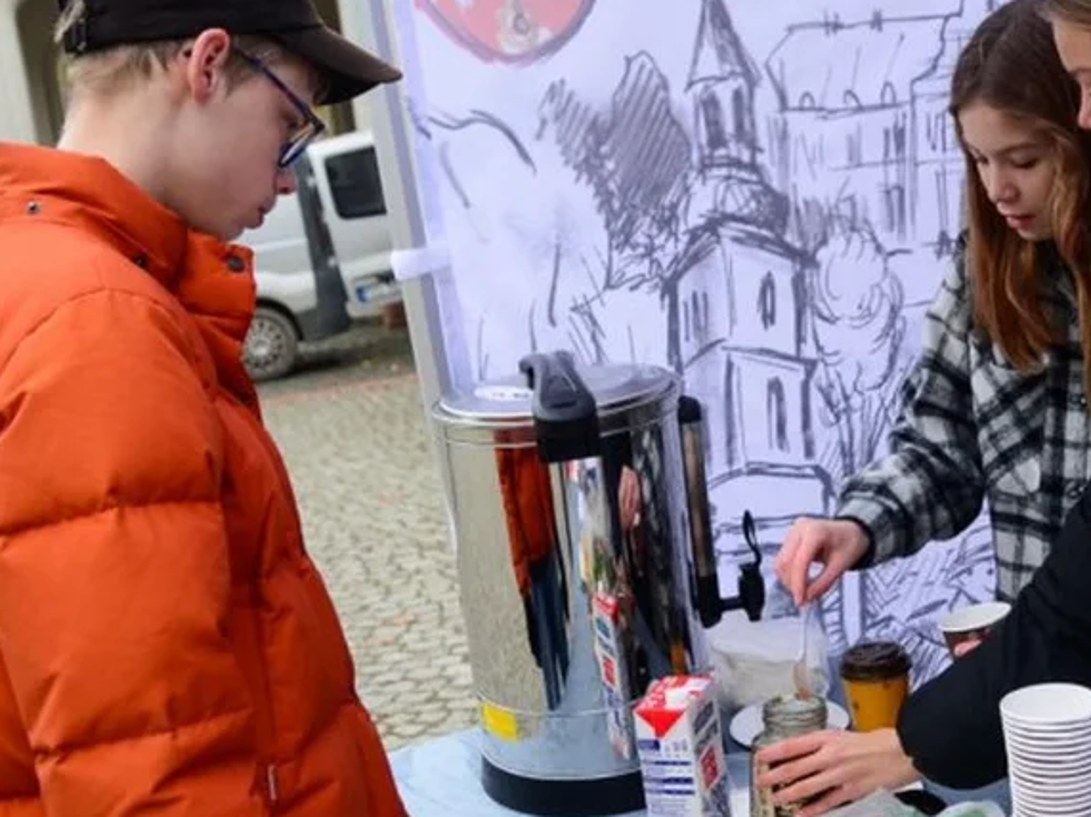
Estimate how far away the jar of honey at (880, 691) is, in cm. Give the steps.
Endpoints: (875, 641), (875, 730)
Real size ≈ 11.0 cm
Apparent size = 730 - 641 = 89 px
Focal length ≈ 1360 px
Distance = focal length · real size / apparent size = 1360 · 11.0 / 89 = 168.1 cm
